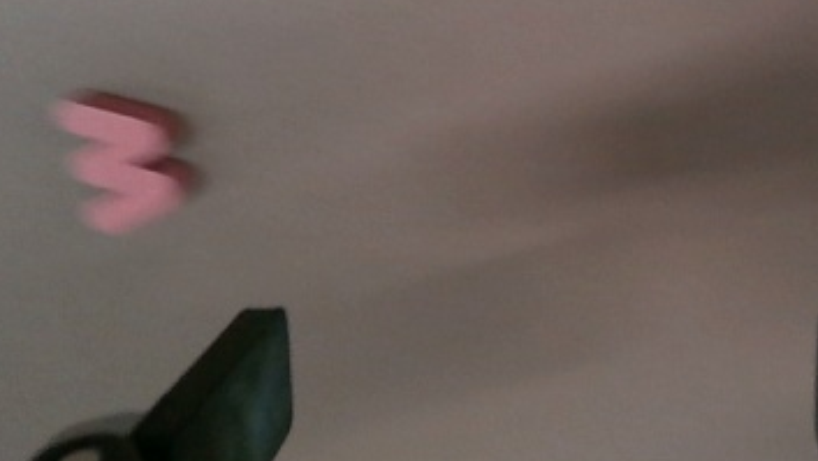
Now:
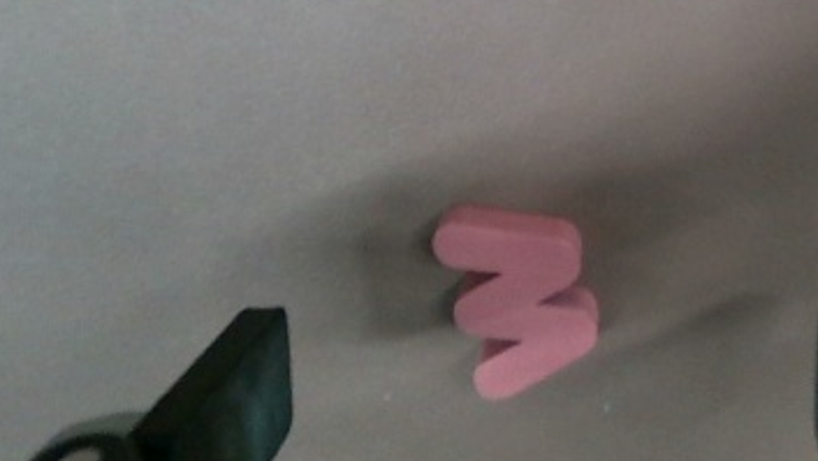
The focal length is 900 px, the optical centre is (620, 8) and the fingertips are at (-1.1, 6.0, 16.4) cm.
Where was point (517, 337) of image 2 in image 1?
[118, 188]
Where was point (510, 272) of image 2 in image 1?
[111, 141]
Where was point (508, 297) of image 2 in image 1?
[109, 158]
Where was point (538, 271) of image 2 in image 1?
[131, 142]
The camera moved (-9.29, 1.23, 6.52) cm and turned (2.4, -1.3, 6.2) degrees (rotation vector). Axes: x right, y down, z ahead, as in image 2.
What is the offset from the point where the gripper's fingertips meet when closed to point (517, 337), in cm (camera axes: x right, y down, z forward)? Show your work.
In image 1: (118, 188)
Lens distortion: small
Without the rotation = (118, 188) rotated by (-2.4, 1.3, -6.2) degrees = (164, 277)
Shift in x = 164 - 517 = -353 px
Pixels from centre = 164 - 620 = -456 px
Depth = (focal length * move right - pixels from centre * move ahead) / shift = (900 * (-9.29) - (-456) * 6.52) / (-353) = (-8361 - (-2973.12)) / (-353) = -5387.88 / (-353) = 15.3 cm
Right of the camera = (x - centre x) * depth / focal length = (517 - 620) * 15.3 / 900 = -1.8 cm
Down from the camera = (y - centre y) * depth / focal length = (337 - 8) * 15.3 / 900 = 5.6 cm
From the fingertips = (right, down, depth) - fingertips = (-1.8, 5.6, 15.3) - (-1.1, 6.0, 16.4) = (-0.7, -0.4, -1.1) cm
Between the fingers? yes
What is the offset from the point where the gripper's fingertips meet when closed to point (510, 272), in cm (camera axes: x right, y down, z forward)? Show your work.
In image 1: (111, 141)
Lens distortion: small
Without the rotation = (111, 141) rotated by (-2.4, 1.3, -6.2) degrees = (153, 231)
Shift in x = 153 - 510 = -357 px
Pixels from centre = 153 - 620 = -467 px
Depth = (focal length * move right - pixels from centre * move ahead) / shift = (900 * (-9.29) - (-467) * 6.52) / (-357) = (-8361 - (-3044.84)) / (-357) = -5316.16 / (-357) = 14.9 cm
Right of the camera = (x - centre x) * depth / focal length = (510 - 620) * 14.9 / 900 = -1.8 cm
Down from the camera = (y - centre y) * depth / focal length = (272 - 8) * 14.9 / 900 = 4.4 cm
From the fingertips = (right, down, depth) - fingertips = (-1.8, 4.4, 14.9) - (-1.1, 6.0, 16.4) = (-0.7, -1.6, -1.5) cm
Between the fingers? maybe
